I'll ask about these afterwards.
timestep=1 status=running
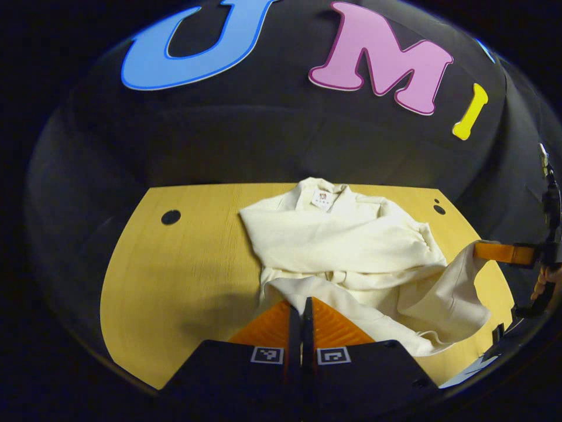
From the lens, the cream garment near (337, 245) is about 12.7 inches away.
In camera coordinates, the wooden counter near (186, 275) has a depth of 12.6 inches.
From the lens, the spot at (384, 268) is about 11.4 inches away.
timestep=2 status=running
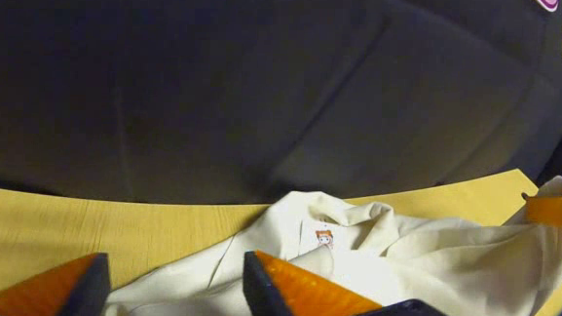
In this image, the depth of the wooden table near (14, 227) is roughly 8.3 inches.
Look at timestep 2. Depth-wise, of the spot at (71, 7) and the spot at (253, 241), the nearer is the spot at (71, 7).
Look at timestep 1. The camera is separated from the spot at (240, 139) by 15.6 inches.
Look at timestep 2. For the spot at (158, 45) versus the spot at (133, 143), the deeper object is the spot at (133, 143).
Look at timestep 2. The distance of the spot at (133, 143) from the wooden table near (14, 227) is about 6.8 inches.
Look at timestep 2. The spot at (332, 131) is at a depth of 9.7 inches.
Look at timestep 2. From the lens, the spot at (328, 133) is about 9.8 inches away.
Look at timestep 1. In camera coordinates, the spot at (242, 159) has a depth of 17.4 inches.
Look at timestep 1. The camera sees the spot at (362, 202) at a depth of 19.6 inches.
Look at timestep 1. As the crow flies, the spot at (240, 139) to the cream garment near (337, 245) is 13.1 inches.
